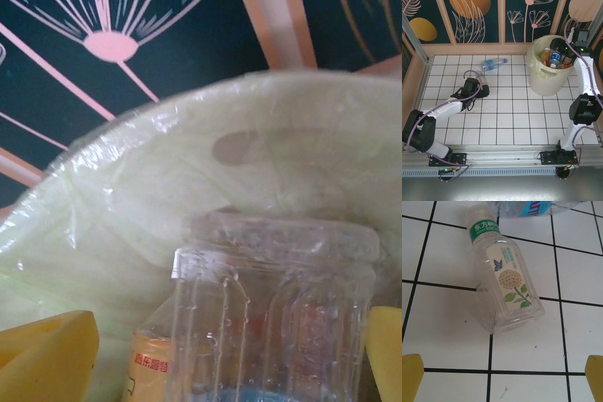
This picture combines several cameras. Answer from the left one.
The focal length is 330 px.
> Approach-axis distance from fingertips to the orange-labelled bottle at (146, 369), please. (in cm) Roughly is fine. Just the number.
3
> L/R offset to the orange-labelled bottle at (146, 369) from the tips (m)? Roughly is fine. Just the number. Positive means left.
0.04
